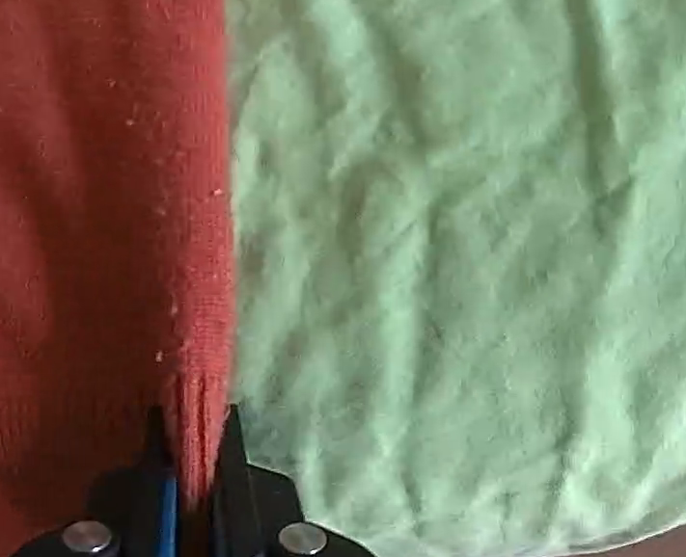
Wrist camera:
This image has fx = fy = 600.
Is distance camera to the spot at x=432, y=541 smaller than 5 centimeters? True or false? False.
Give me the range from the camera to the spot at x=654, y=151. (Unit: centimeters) The camera is 9.9 centimeters from the spot at x=654, y=151.
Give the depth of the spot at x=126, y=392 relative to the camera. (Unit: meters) 0.135 meters, roughly.
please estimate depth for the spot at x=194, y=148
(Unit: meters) 0.126 meters, roughly.
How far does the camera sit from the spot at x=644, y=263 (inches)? Looks like 3.9 inches.
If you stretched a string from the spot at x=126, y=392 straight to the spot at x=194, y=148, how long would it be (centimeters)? The distance is about 6.1 centimeters.
